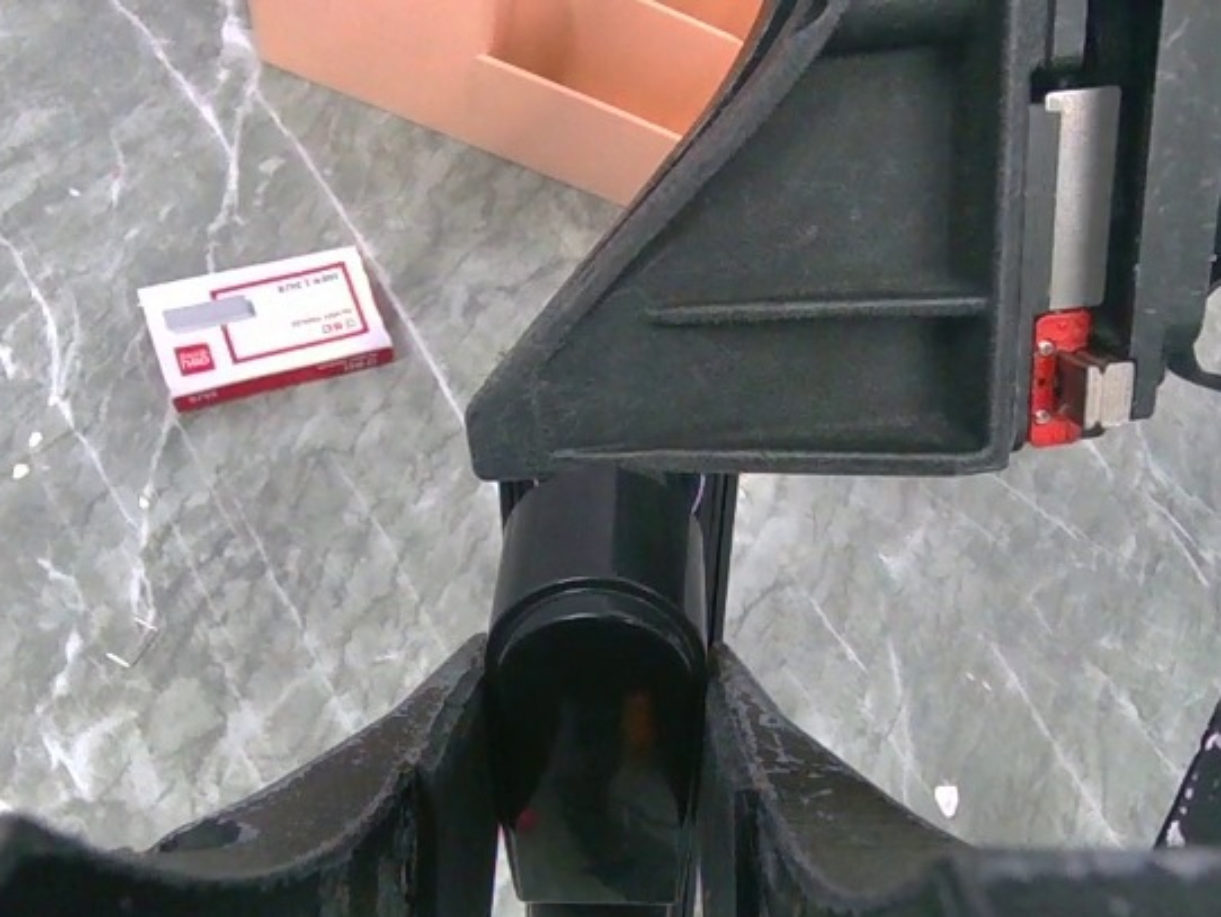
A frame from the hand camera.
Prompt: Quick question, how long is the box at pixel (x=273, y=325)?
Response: About 67mm.

